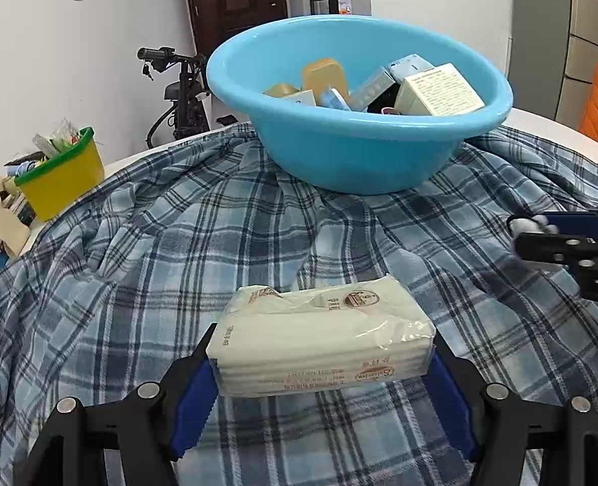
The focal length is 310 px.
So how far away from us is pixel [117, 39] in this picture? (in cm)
113.1 centimetres.
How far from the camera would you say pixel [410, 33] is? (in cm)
32.9 centimetres.
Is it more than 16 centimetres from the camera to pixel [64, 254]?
Yes.
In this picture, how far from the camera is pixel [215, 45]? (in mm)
3303 millimetres.
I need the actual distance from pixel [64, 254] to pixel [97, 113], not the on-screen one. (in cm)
112.5 centimetres.
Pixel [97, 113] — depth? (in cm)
99.8 centimetres.
